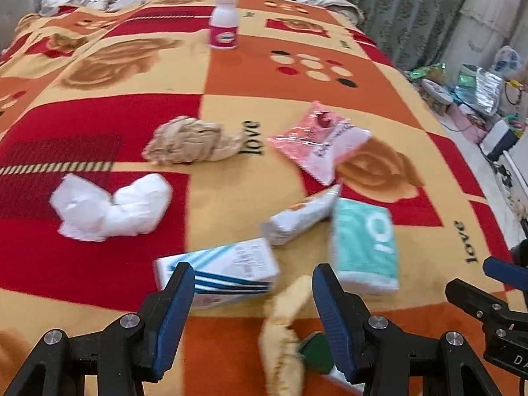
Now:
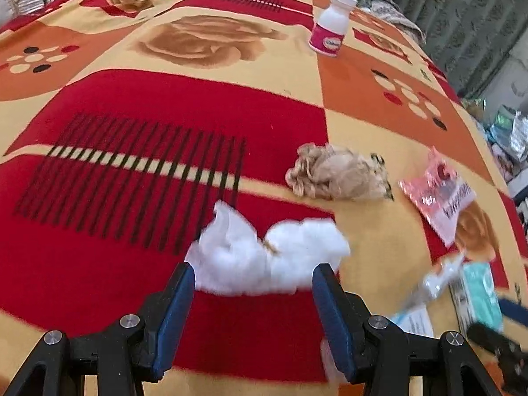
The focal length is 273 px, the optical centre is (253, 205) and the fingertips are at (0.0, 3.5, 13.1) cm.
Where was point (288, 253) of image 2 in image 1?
[123, 203]
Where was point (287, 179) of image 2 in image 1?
[145, 154]
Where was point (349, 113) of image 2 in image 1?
[229, 93]
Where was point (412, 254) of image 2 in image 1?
[271, 195]
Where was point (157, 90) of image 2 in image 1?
[68, 114]
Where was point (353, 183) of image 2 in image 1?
[195, 145]
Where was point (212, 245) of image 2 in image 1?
[64, 204]
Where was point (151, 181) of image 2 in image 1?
[55, 177]
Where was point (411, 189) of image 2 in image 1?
[281, 141]
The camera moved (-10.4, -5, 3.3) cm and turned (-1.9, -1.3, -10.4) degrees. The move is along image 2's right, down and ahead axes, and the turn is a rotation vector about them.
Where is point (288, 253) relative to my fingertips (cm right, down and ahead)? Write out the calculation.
In image 1: (123, 203)
Lens distortion: too large to triangulate
Estimated depth ≈ 14.3 cm
Right of the camera = (x − centre x) × depth / focal length = (288 − 253) × 14.3 / 273 = 1.8 cm
Down from the camera = (y − centre y) × depth / focal length = (253 − 205) × 14.3 / 273 = 2.5 cm
Offset = (right, down, depth) − fingertips = (1.8, 2.5, 14.3) − (0.0, 3.5, 13.1) = (1.8, -1.0, 1.2) cm
Between the fingers? maybe
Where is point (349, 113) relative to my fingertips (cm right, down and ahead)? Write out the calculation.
In image 1: (229, 93)
Lens distortion: too large to triangulate
Estimated depth ≈ 28.1 cm
Right of the camera ≈ 10.8 cm
Down from the camera ≈ -10.2 cm
Offset = (right, down, depth) − fingertips = (10.8, -10.2, 28.1) − (0.0, 3.5, 13.1) = (10.8, -13.7, 15.0) cm
Between the fingers? no
